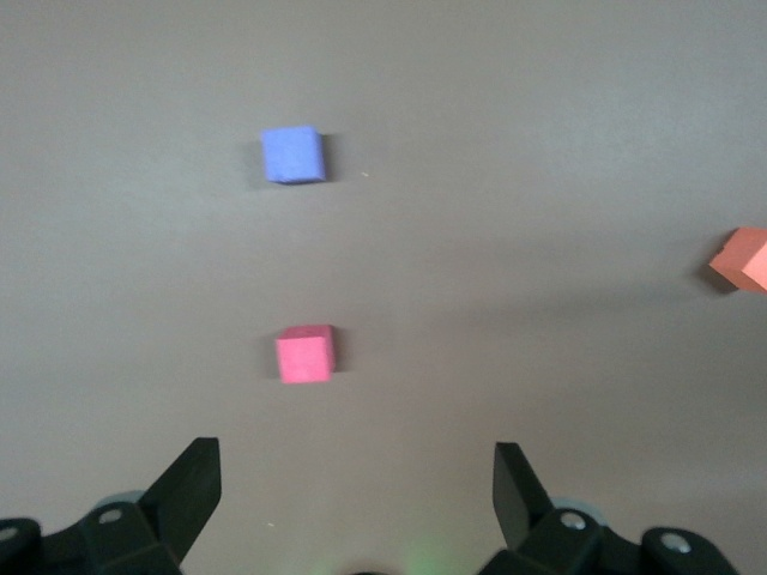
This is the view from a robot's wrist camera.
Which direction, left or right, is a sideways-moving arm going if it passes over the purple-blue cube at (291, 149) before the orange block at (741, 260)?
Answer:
Right
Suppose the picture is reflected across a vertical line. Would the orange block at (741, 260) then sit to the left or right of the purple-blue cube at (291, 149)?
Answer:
Left
